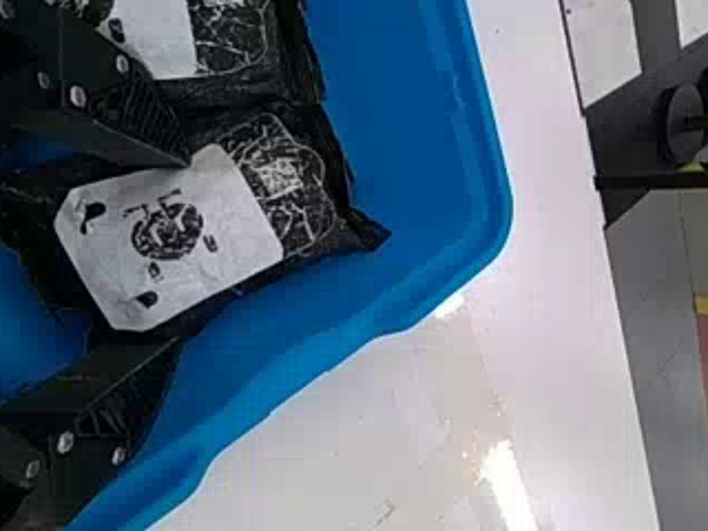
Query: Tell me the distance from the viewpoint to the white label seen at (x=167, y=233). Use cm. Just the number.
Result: 15.6
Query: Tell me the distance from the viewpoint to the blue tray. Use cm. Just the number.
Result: 19.2
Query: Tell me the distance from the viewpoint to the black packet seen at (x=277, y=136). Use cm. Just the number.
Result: 17.9
